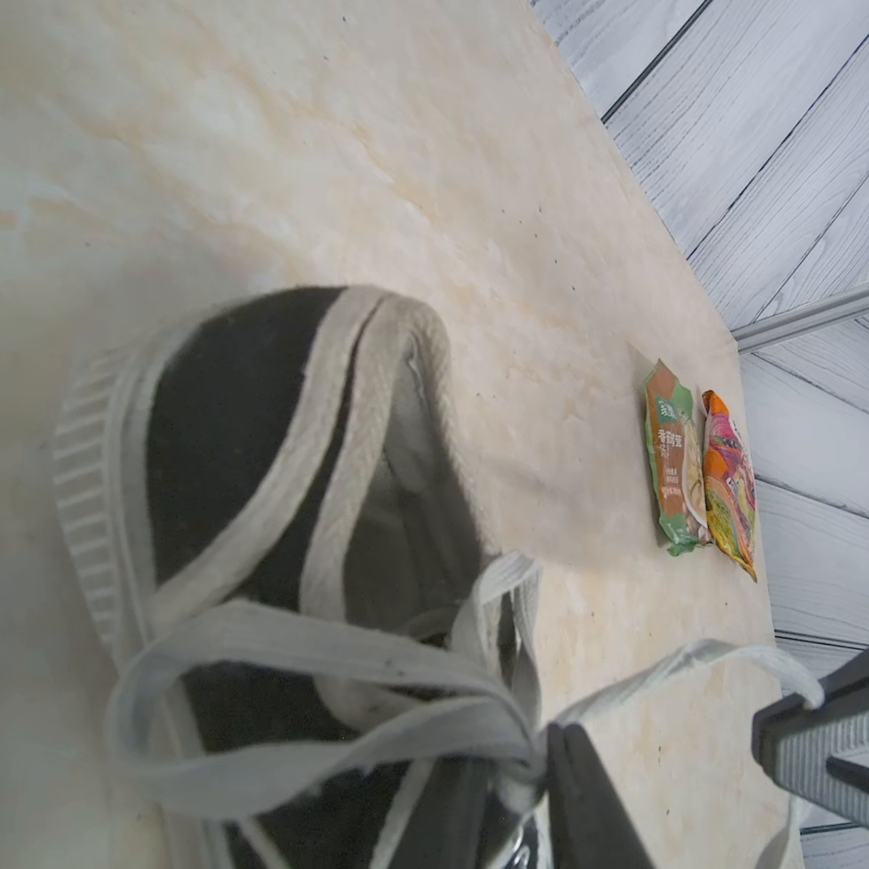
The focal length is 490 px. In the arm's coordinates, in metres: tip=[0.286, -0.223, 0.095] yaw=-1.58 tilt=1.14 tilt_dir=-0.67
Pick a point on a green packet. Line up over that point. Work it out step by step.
Green packet: at (673, 436)
Going straight down, the gripper lands at: (505, 736)
Offset right in the picture ≈ 0.302 m
Offset up in the picture ≈ 0.167 m
Picture right, in the arm's axes = (cos(yaw), sin(yaw)) = (cos(-1.58), sin(-1.58)) = (-0.009, -1.000)
Picture up, in the arm's axes = (-sin(yaw), cos(yaw)) = (1.000, -0.009)
Move = offset right × picture right + offset up × picture up = 0.302 × (-0.009, -1.000) + 0.167 × (1.000, -0.009) = (0.164, -0.304) m
New position = tip + move = (0.286, -0.223) + (0.164, -0.304) = (0.450, -0.527) m
Distance to move = √(0.164² + (-0.304)²) = 0.345 m
Lined up to begin with (within 0.02 m)? 0.345 ≥ 0.02, so no
